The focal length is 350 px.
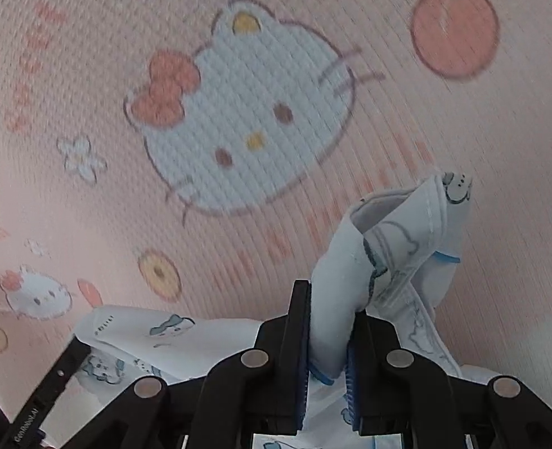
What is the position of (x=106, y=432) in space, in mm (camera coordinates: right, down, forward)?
(-38, 45, 59)

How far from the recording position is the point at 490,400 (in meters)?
0.056

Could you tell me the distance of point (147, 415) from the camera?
0.063 meters

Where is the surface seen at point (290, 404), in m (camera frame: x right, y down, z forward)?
(0.002, 0.040, 0.069)

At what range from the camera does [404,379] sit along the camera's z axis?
6.9 centimetres

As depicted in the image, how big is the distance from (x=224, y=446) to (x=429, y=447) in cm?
3.7

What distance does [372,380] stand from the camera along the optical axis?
0.243 feet

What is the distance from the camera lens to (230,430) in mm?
58

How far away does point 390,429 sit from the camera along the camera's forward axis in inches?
2.58

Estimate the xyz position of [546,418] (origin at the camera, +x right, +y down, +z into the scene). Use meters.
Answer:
(0.052, 0.042, 0.046)

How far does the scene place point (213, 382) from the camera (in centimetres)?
7.3

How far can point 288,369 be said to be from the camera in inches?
3.16

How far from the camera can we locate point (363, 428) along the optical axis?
0.066 meters
